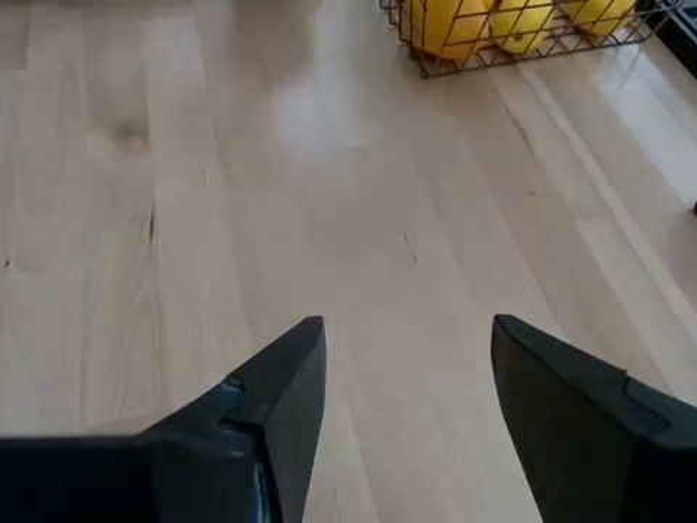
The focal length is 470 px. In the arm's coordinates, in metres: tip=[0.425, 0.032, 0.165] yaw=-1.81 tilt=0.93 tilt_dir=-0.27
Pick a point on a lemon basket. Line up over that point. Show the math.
Lemon basket: pixel (465, 35)
Spot straight below the gripper: (368, 463)
Offset right in the picture ≈ 0.084 m
Offset up in the picture ≈ 0.327 m
Picture right, in the arm's axes = (cos(yaw), sin(yaw)) = (cos(-1.81), sin(-1.81)) = (-0.237, -0.972)
Picture up, in the arm's axes = (-sin(yaw), cos(yaw)) = (0.972, -0.237)
Move = offset right · picture right + offset up · picture up = 0.084 · (-0.237, -0.972) + 0.327 · (0.972, -0.237) = (0.298, -0.159) m
New position = tip + move = (0.425, 0.032) + (0.298, -0.159) = (0.723, -0.127) m
Length of the move = √(0.298² + (-0.159)²) = 0.338 m
Lined up to begin with (within 0.02 m)? 0.338 ≥ 0.02, so no
